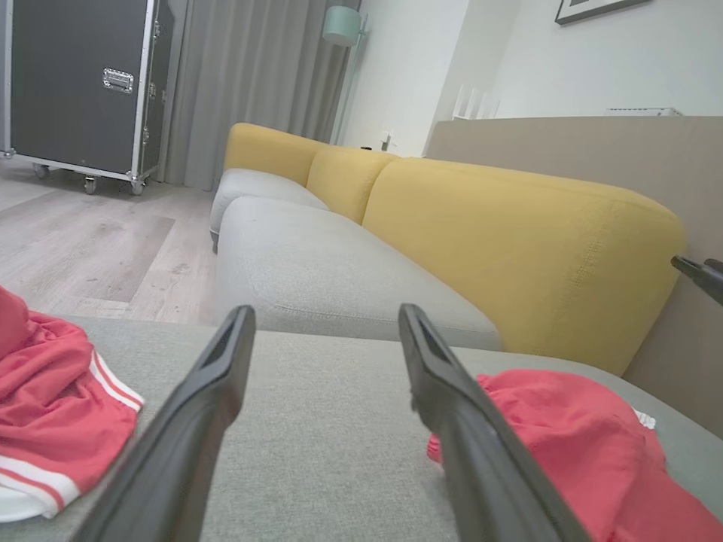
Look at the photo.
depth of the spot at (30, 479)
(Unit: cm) 16.2 cm.
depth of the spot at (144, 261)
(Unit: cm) 141.5 cm.
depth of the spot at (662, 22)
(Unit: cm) 127.6 cm.
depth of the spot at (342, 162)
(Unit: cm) 211.2 cm.
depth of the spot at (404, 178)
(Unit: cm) 146.8 cm.
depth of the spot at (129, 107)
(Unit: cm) 203.9 cm.
